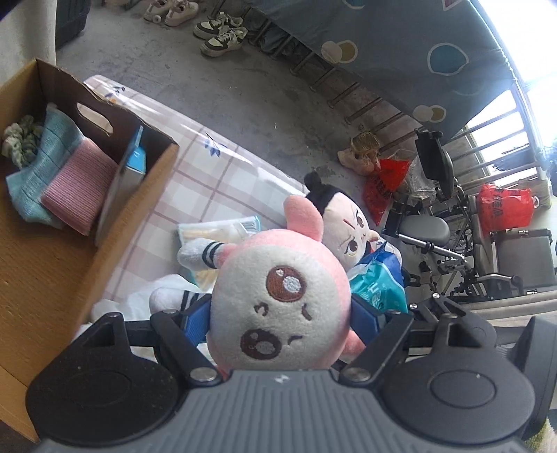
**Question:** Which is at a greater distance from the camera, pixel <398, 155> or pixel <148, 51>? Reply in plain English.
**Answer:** Pixel <398, 155> sits farther back.

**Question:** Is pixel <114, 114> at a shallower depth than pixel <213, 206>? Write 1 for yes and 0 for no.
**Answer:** 1

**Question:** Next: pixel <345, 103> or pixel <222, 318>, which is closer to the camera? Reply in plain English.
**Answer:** Pixel <222, 318> is nearer the lens.

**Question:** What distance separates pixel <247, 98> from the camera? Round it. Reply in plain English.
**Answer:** The camera is 111 cm from pixel <247, 98>.

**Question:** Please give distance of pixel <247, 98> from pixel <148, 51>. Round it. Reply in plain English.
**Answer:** My estimate is 55 cm.

